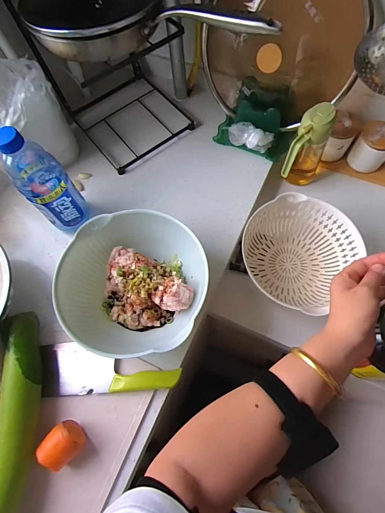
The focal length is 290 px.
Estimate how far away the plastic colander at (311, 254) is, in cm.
59.4
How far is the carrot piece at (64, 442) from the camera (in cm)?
45.3
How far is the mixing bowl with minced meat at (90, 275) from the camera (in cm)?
52.6
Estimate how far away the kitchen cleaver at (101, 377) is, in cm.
51.2
